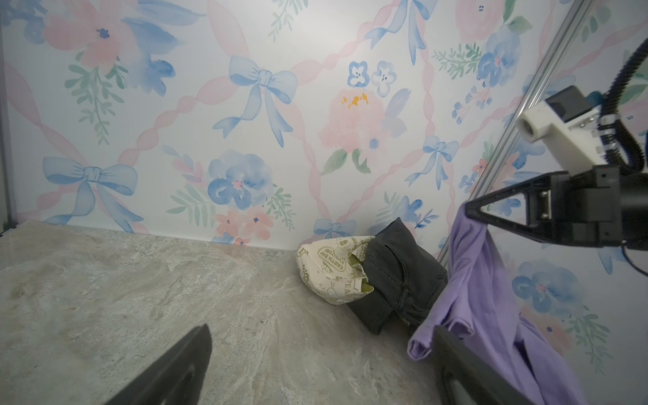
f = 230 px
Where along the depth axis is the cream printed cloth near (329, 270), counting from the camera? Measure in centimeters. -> 51.3
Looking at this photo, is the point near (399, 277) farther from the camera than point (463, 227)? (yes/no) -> yes
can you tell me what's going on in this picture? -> a robot gripper is holding up a piece of fabric over a mottled grey surface, with a couple of other crumpled cloths lying near a flowery wall.
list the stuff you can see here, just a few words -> purple cloth, dark cloth, cream printed cloth, black and white gripper, floral wall panels
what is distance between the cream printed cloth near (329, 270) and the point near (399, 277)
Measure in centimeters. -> 16.0
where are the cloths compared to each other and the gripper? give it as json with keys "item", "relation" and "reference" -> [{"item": "cream printed cloth", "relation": "next to", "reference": "dark cloth"}, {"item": "purple cloth", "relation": "held in", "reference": "black gripper"}]
